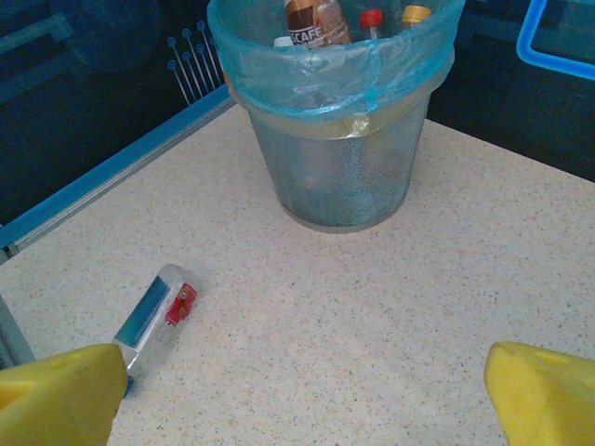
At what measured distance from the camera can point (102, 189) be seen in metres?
0.68

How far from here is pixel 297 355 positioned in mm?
431

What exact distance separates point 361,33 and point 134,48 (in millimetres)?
430

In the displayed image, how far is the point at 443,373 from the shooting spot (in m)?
0.40

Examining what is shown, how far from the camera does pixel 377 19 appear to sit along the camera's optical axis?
47.2cm

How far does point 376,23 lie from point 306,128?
22.3cm

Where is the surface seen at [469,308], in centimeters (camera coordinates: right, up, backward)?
(20.7, -10.0, -44.0)

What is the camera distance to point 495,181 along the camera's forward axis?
55.6 cm

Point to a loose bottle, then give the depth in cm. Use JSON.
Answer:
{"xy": [153, 311], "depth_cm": 43.3}

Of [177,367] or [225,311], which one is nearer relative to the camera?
[177,367]

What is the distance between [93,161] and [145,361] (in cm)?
46.8

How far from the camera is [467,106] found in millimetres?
595

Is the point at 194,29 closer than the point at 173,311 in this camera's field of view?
No

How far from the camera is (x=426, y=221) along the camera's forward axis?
52.6 centimetres

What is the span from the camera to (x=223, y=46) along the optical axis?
0.34 meters

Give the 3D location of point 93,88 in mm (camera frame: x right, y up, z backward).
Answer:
(-370, 249, -649)

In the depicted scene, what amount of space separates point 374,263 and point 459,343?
142mm

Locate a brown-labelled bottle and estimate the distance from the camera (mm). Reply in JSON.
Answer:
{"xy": [315, 19], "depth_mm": 360}

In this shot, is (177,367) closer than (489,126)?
Yes
